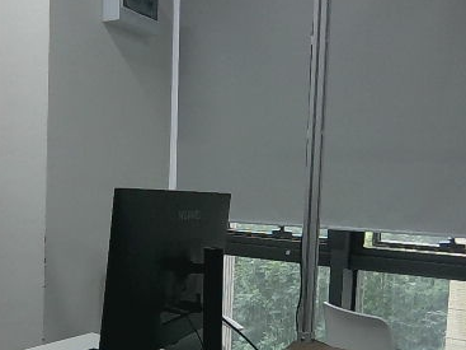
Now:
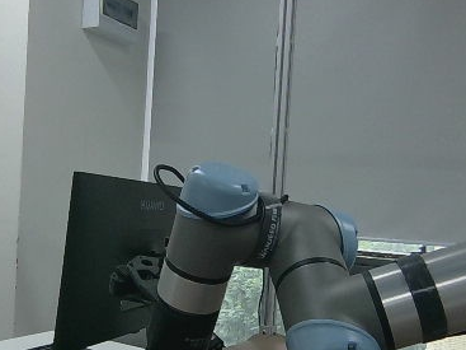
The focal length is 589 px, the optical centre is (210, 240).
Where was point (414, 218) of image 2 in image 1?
[444, 210]
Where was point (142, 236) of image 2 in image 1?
[181, 247]
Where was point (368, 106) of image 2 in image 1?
[396, 96]
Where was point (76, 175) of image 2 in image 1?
[118, 191]
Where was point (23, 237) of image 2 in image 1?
[50, 236]
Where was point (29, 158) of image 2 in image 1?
[54, 157]
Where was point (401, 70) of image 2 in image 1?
[431, 59]
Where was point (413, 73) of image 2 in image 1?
[443, 62]
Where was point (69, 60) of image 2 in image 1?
[91, 56]
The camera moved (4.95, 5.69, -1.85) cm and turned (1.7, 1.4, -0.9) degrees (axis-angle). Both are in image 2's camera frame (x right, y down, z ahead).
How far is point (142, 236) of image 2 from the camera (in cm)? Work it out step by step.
Match in image 1: (181, 247)
Lens distortion: small
Corrected for the turn = (181, 247) rotated by (-1.7, -1.4, 0.9) degrees = (166, 264)
Disparity in y = 264 - 236 = 28 px
Pixels from centre = 264 - 240 = 24 px
Depth = (focal length * move down - pixels from centre * move ahead) / disparity = (589 * 5.69 - 24 * (-1.85)) / 28 = (3351.41 - (-44.4)) / 28 = 3395.81 / 28 = 121.3 cm
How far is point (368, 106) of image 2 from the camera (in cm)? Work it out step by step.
Match in image 1: (396, 96)
Lens distortion: small
Corrected for the turn = (396, 96) rotated by (-1.7, -1.4, 0.9) degrees = (381, 118)
Disparity in x = 381 - 368 = 13 px
Pixels from centre = 381 - 210 = 171 px
Depth = (focal length * move right - pixels from centre * move ahead) / disparity = (589 * 4.95 - 171 * (-1.85)) / 13 = (2915.55 - (-316.35)) / 13 = 3231.9 / 13 = 248.6 cm
